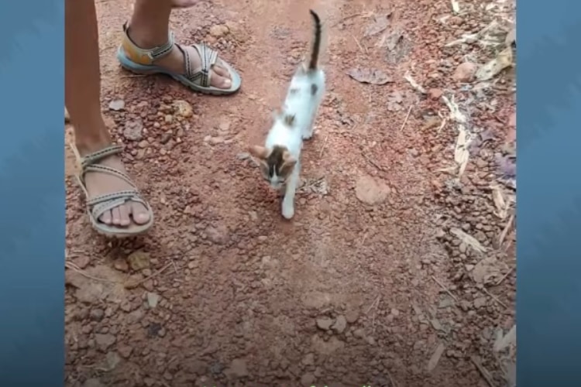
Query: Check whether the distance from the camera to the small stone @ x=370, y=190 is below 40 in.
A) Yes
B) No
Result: B)
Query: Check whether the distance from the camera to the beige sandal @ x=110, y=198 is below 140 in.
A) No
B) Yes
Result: B)
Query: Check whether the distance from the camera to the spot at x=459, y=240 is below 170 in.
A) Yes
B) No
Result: A)
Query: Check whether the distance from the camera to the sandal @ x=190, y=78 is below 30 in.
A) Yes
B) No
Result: B)
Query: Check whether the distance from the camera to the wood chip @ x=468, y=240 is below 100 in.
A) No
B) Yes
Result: B)
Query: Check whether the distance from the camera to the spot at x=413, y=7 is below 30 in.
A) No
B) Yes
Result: A)
